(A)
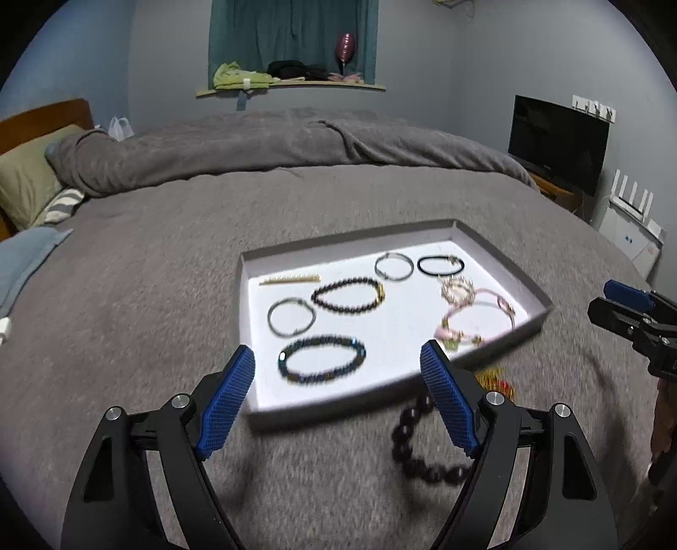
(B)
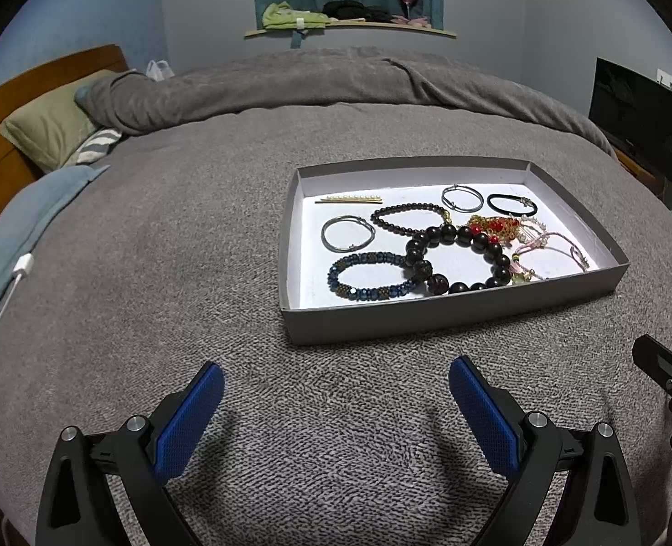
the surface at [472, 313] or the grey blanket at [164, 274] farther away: The grey blanket at [164, 274].
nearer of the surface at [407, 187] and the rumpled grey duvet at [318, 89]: The surface at [407, 187].
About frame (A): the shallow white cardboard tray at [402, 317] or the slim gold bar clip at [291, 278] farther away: The slim gold bar clip.
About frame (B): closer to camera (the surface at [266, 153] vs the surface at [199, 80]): The surface at [266, 153].
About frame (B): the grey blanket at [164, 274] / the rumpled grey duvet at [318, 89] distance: 62.1 centimeters.
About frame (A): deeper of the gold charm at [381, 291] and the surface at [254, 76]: The surface at [254, 76].
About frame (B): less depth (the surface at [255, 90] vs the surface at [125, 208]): The surface at [125, 208].
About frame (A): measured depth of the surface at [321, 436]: 15.3 centimeters.
